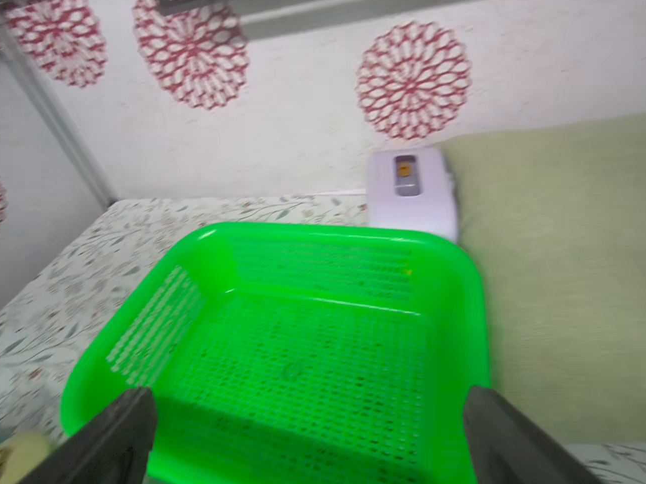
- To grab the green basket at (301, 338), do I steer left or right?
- left
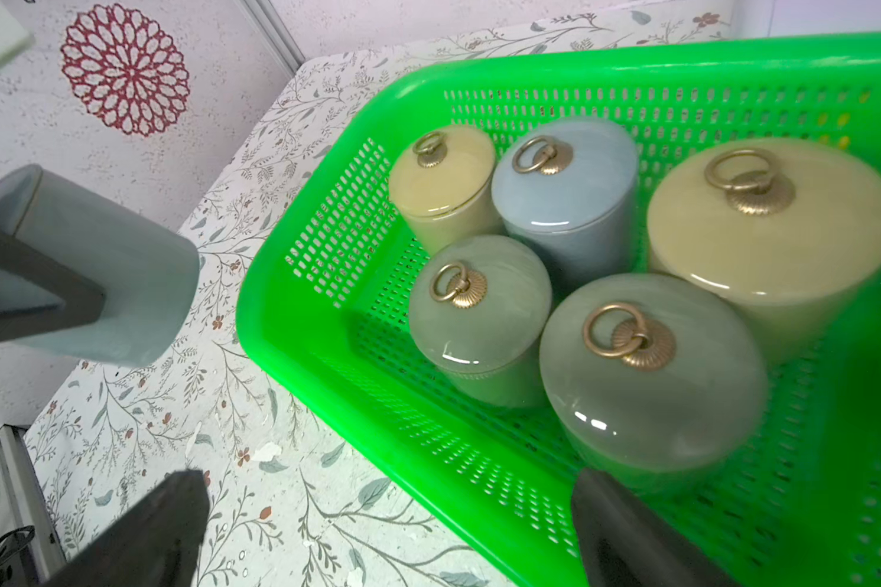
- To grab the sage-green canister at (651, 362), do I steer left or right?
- right
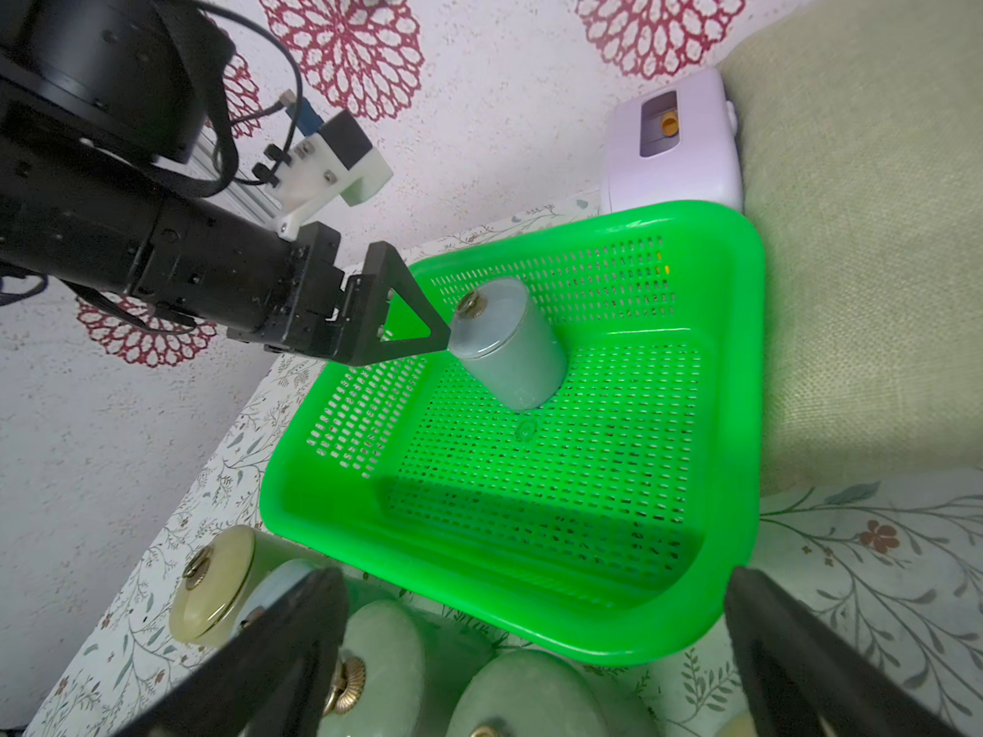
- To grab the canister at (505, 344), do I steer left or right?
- left
